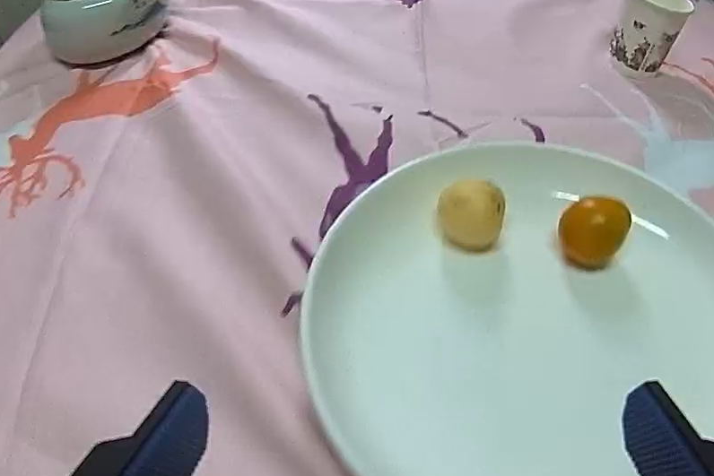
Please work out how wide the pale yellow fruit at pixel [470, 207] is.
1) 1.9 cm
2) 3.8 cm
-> 2)
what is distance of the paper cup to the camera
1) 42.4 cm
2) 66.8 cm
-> 1)
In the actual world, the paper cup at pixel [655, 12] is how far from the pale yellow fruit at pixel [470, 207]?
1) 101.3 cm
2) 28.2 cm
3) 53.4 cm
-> 2)
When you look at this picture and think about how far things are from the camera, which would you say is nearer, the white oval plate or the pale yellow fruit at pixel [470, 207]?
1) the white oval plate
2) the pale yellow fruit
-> 1)
